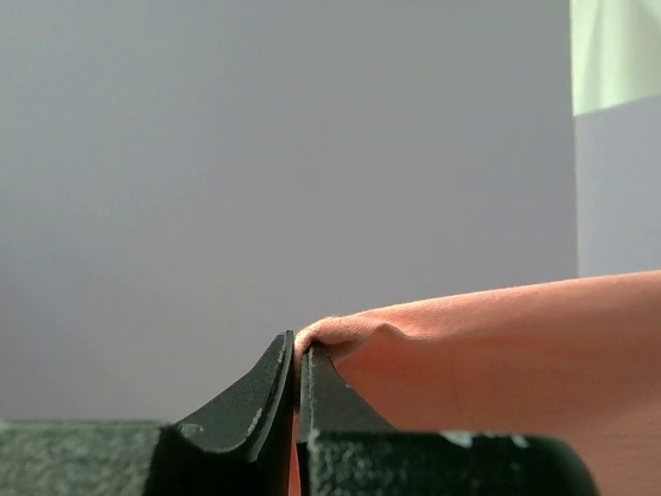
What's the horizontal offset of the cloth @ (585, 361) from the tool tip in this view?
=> Right 10 centimeters.
